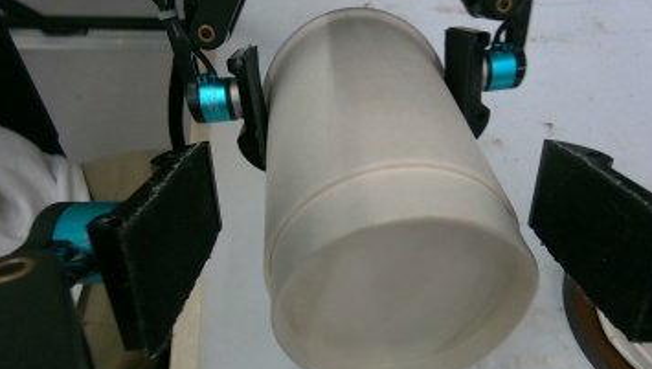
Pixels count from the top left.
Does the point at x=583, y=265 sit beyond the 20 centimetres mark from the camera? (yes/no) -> no
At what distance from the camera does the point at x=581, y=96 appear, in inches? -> Estimated at 12.9 inches.
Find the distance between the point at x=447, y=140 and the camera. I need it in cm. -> Its depth is about 8.4 centimetres.
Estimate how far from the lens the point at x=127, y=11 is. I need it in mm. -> The depth is 1423 millimetres.
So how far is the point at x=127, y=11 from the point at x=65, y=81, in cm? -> That's roughly 38.4 centimetres.
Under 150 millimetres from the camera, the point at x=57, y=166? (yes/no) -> no
